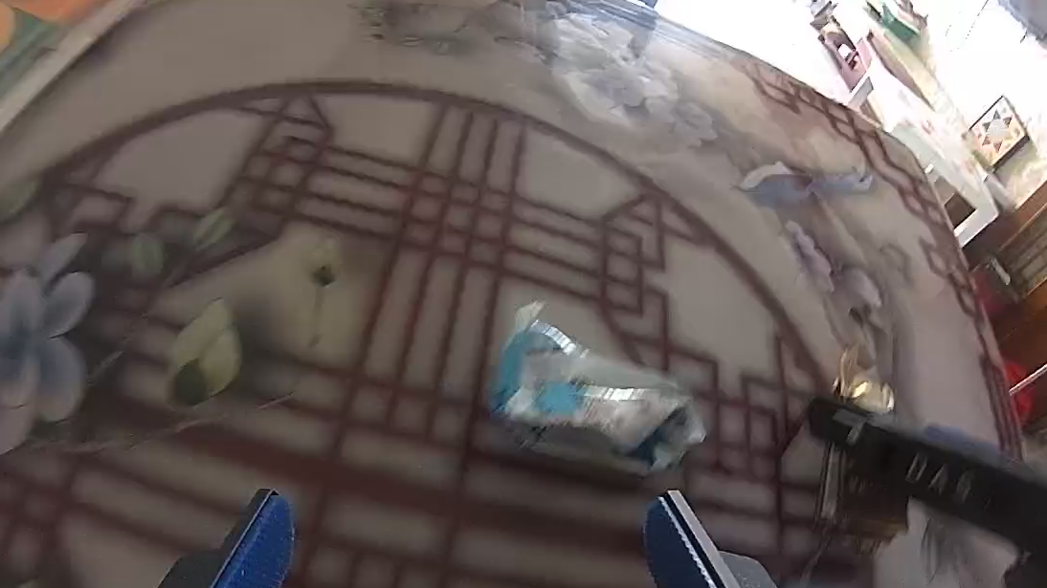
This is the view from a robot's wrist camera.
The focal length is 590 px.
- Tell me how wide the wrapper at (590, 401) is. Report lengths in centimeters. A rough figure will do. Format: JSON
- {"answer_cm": 3}
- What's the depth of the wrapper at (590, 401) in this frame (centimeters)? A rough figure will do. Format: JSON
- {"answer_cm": 18}
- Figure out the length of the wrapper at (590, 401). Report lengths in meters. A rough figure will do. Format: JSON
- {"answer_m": 0.07}
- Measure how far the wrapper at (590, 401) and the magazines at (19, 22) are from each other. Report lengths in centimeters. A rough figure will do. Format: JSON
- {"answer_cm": 36}
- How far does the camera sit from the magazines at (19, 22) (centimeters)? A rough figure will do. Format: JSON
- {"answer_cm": 22}
